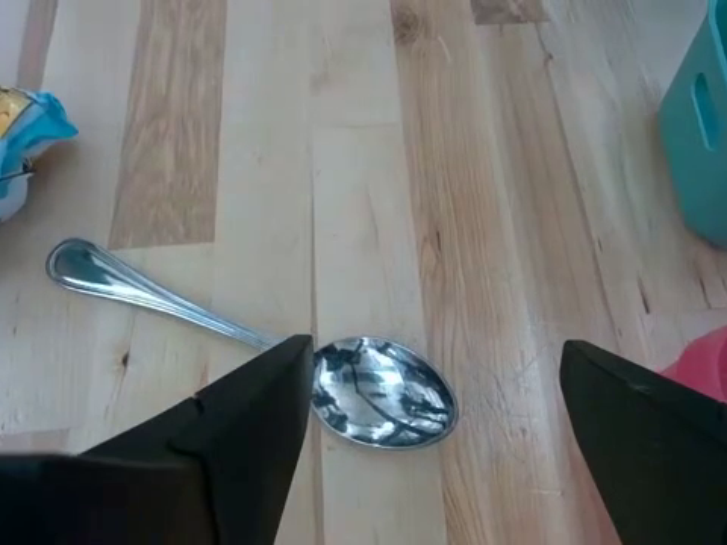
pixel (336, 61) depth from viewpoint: 250 mm.
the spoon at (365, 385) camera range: 178 mm.
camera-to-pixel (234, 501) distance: 68 mm.
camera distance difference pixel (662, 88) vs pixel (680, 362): 92 mm.
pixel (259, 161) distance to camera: 231 mm.
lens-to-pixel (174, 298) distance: 207 mm.
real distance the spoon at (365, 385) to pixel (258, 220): 90 mm.
